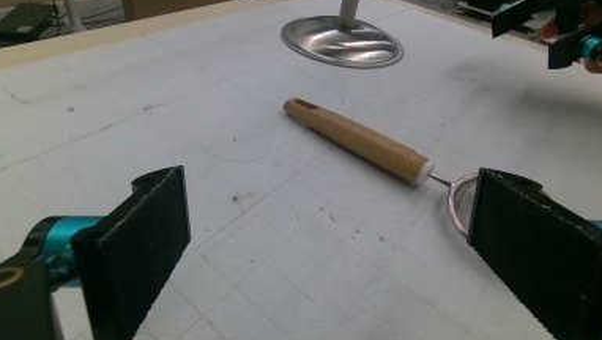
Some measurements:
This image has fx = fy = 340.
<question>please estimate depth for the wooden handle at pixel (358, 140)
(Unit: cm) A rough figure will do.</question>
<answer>Approximately 24cm.</answer>
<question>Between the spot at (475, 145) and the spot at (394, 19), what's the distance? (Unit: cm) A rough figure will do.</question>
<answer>Approximately 31cm.</answer>
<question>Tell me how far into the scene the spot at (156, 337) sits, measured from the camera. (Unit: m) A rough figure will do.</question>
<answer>Approximately 0.14m.</answer>
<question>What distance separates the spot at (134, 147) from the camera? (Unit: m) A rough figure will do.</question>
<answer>Approximately 0.23m.</answer>
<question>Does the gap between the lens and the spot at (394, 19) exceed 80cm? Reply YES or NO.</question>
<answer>NO.</answer>
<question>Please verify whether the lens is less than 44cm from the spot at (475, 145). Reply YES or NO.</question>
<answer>YES.</answer>
